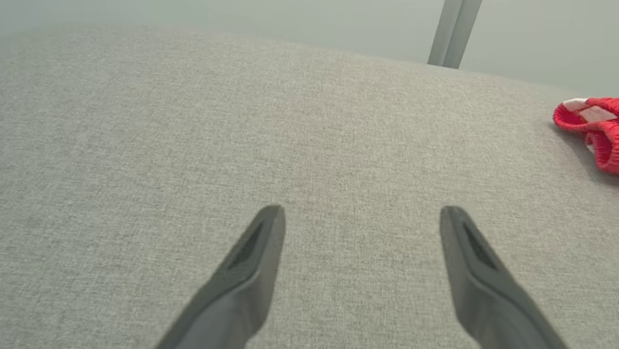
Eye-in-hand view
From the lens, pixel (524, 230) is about 0.232m away.
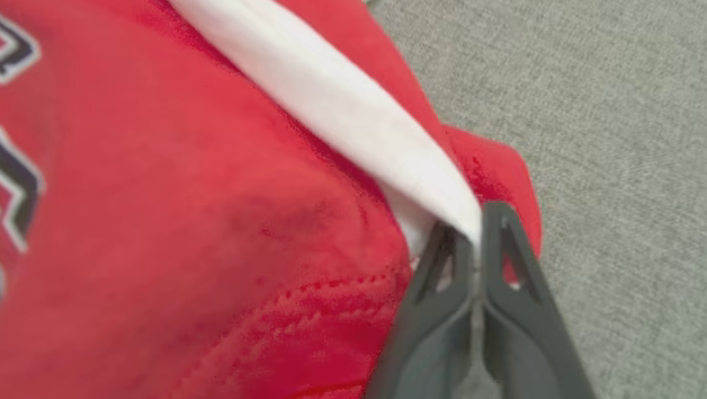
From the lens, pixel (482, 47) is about 0.146m away.
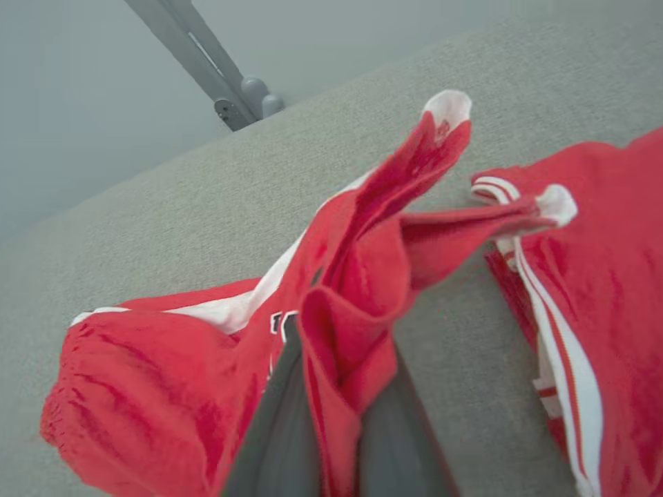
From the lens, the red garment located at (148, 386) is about 0.188m away.
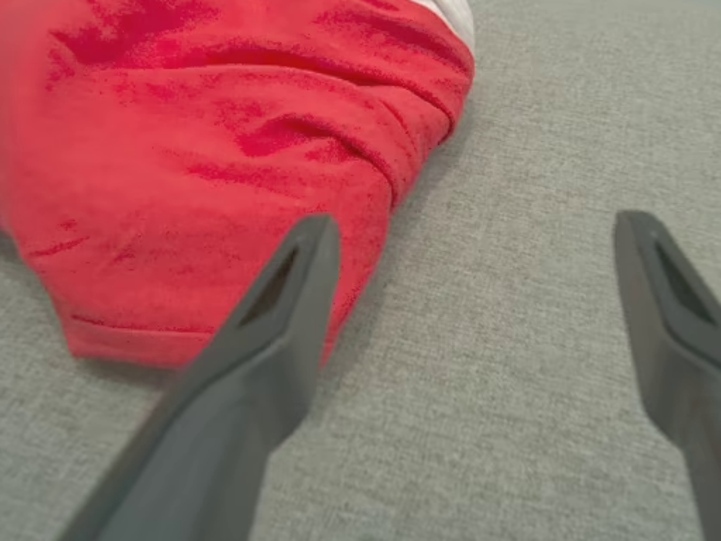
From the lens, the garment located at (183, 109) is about 0.205m away.
